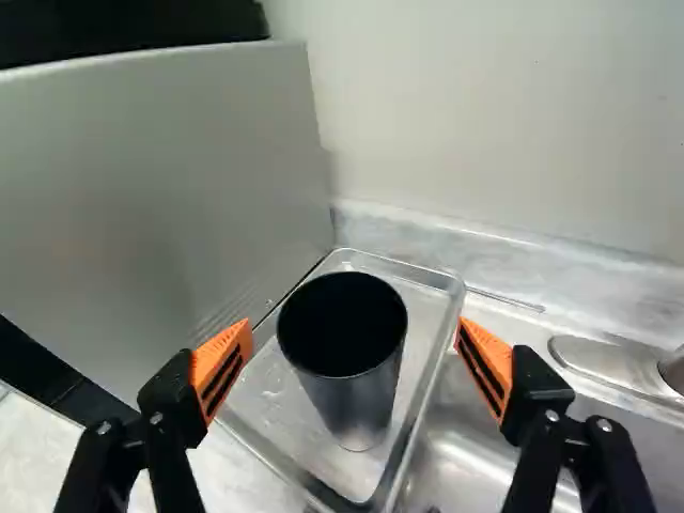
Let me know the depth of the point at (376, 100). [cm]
Around 35.6 cm.
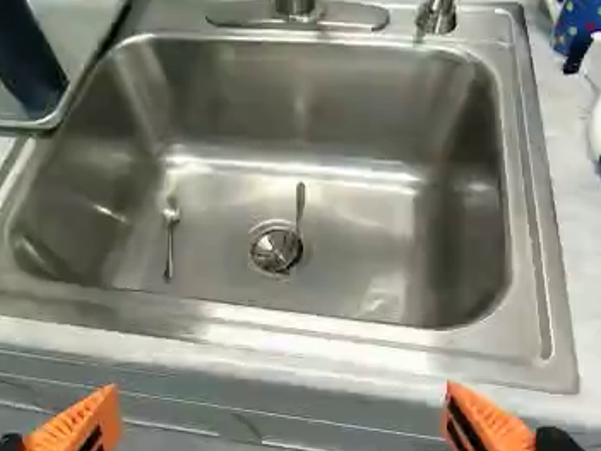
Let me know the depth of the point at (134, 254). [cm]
Around 65.4 cm.
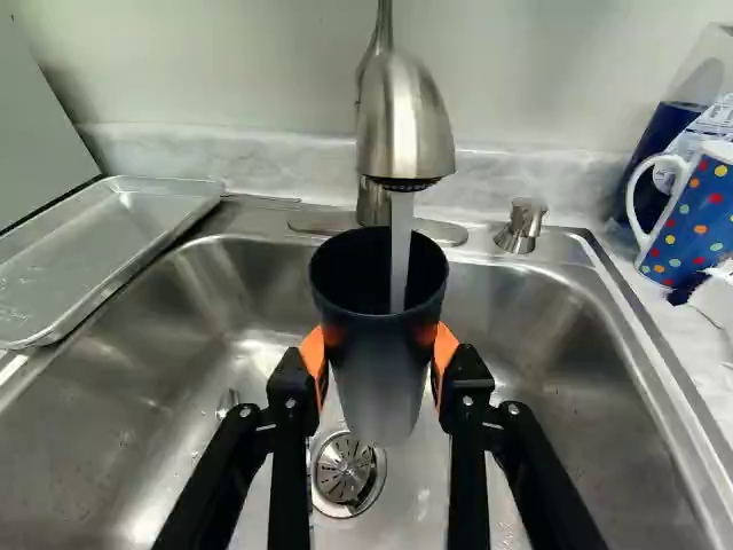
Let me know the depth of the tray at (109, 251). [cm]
Around 36.7 cm.
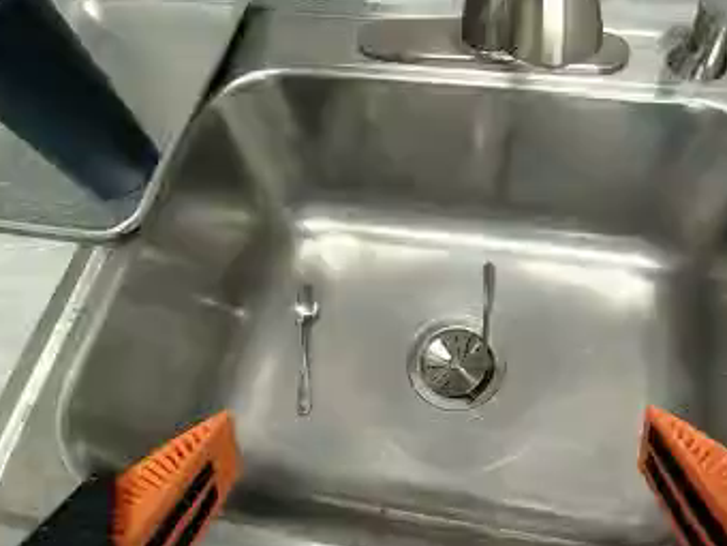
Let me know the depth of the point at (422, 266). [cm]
Around 64.0 cm.
